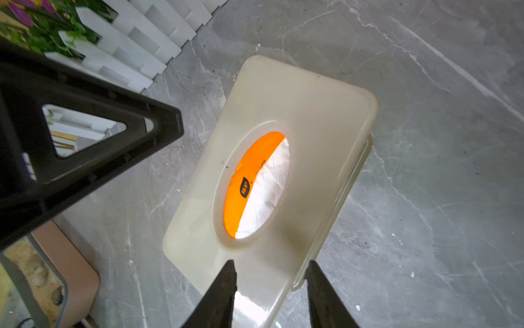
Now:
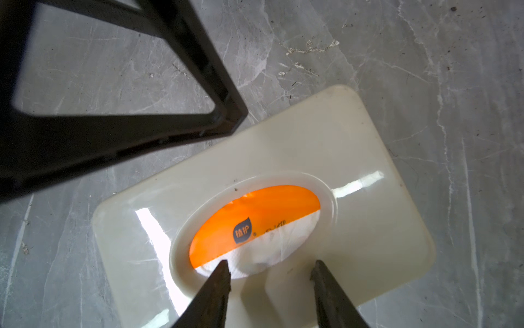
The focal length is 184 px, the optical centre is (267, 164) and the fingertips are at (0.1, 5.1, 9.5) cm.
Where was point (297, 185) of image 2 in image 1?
[262, 135]
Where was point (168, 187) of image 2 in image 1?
[194, 195]
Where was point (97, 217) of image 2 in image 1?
[172, 246]
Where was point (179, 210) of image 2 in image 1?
[206, 205]
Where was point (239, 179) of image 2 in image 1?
[225, 159]
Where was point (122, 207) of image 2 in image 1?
[180, 226]
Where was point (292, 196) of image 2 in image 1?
[262, 144]
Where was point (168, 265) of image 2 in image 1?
[220, 246]
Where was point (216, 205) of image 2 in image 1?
[223, 186]
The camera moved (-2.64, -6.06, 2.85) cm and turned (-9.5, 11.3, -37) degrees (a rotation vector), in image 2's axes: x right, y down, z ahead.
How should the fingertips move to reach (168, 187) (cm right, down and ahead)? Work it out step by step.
Same point in image 1: (194, 195)
Lens distortion: small
Without the rotation = (194, 195) rotated by (9.5, -11.3, 37) degrees = (155, 100)
Shift in y = 100 - 187 = -87 px
Pixels from centre = 100 - 164 = -64 px
Depth = (focal length * move down - pixels from centre * move ahead) / shift = (184 * (-6.06) - (-64) * 2.85) / (-87) = (-1115.04 - (-182.4)) / (-87) = -932.64 / (-87) = 10.7 cm
Right of the camera = (x - centre x) * depth / focal length = (168 - 267) * 10.7 / 184 = -5.8 cm
Down from the camera = (y - centre y) * depth / focal length = (187 - 164) * 10.7 / 184 = 1.3 cm
From the fingertips = (right, down, depth) - fingertips = (-5.8, 1.3, 10.7) - (0.1, 5.1, 9.5) = (-5.9, -3.8, 1.2) cm
Would the fingertips close on that exact spot? no
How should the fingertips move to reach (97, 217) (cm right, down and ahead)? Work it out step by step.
Same point in image 1: (172, 246)
Lens distortion: small
Without the rotation = (172, 246) rotated by (9.5, -11.3, 37) degrees = (100, 130)
Shift in y = 130 - 217 = -87 px
Pixels from centre = 130 - 164 = -34 px
Depth = (focal length * move down - pixels from centre * move ahead) / shift = (184 * (-6.06) - (-34) * 2.85) / (-87) = (-1115.04 - (-96.9)) / (-87) = -1018.14 / (-87) = 11.7 cm
Right of the camera: about -10.8 cm
Down from the camera: about 3.2 cm
From the fingertips = (right, down, depth) - fingertips = (-10.8, 3.2, 11.7) - (0.1, 5.1, 9.5) = (-10.9, -1.9, 2.2) cm
Would the fingertips close on that exact spot? no
